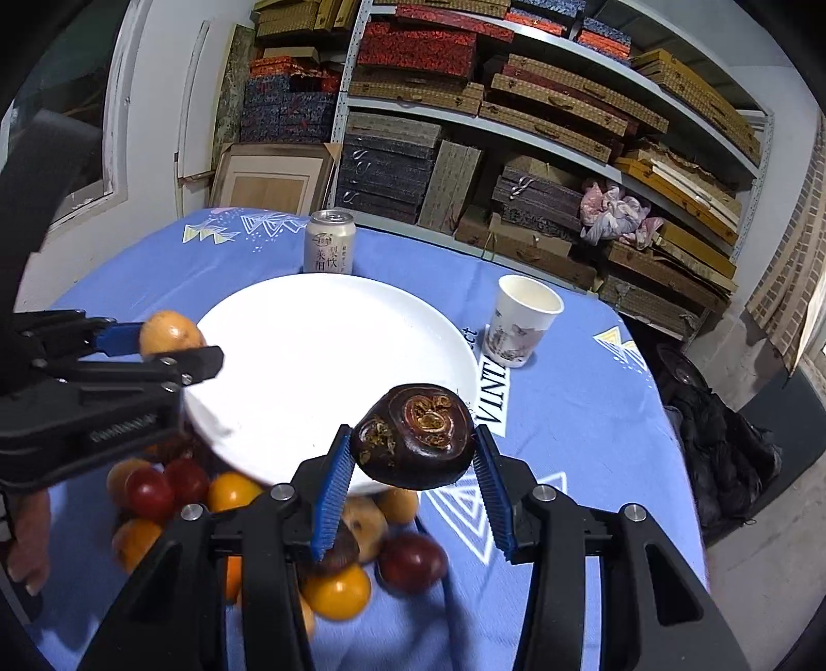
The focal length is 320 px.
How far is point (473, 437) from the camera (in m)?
0.112
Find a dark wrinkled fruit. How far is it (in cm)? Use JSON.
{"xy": [414, 438], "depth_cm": 10.4}
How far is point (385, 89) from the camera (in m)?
0.922
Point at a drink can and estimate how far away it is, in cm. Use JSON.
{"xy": [331, 229], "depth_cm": 34.3}
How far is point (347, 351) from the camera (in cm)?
30.2
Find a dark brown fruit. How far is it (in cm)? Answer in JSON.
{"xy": [411, 562], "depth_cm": 14.5}
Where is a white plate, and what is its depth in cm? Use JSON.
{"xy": [314, 348], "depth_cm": 29.5}
